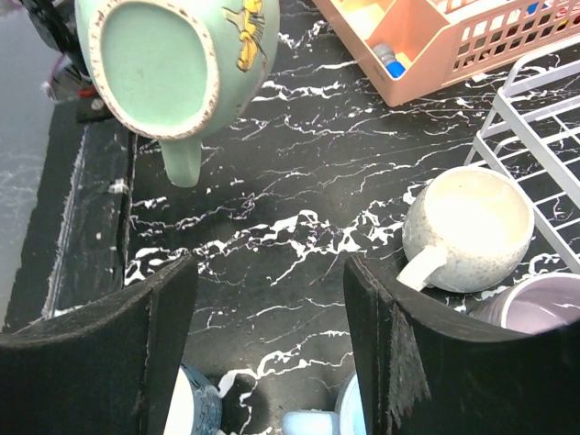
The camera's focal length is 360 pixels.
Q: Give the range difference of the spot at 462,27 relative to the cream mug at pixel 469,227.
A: The spot at 462,27 sits deeper in the scene than the cream mug at pixel 469,227, by 7.7 cm.
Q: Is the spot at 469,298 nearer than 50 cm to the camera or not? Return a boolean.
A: true
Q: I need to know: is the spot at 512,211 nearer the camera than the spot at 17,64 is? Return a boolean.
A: true
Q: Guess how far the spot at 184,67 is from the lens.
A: The range from the camera to the spot at 184,67 is 12.2 cm.
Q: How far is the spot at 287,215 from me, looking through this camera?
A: The depth of the spot at 287,215 is 39.2 cm.
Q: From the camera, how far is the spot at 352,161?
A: Measured from the camera, the spot at 352,161 is 41.4 cm away.
